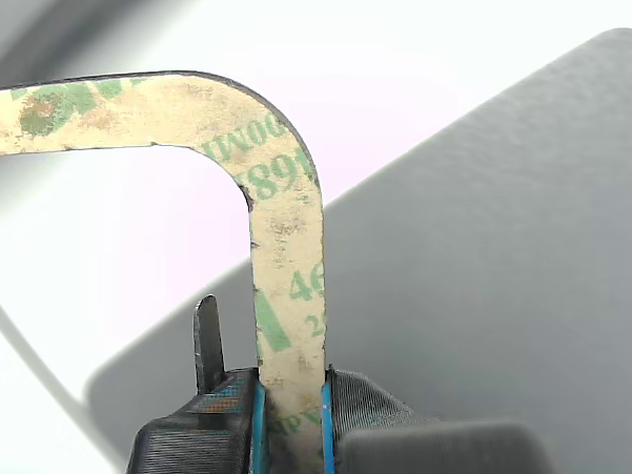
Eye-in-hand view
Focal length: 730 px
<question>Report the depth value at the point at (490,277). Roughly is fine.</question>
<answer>approximately 9 inches</answer>
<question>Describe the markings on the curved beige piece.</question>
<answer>It has faded green letters, numbers and shapes printed on it, along with some brownish stains.</answer>
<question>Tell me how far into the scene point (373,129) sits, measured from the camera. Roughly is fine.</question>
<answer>approximately 9 inches</answer>
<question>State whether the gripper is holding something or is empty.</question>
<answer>The gripper is holding a flat, curved beige piece between its jaws.</answer>
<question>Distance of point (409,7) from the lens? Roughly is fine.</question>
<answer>approximately 8 inches</answer>
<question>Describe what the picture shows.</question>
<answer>A dark gripper holds a flat, bent beige strip with green print above a white surface and a large grey area with a rounded corner.</answer>
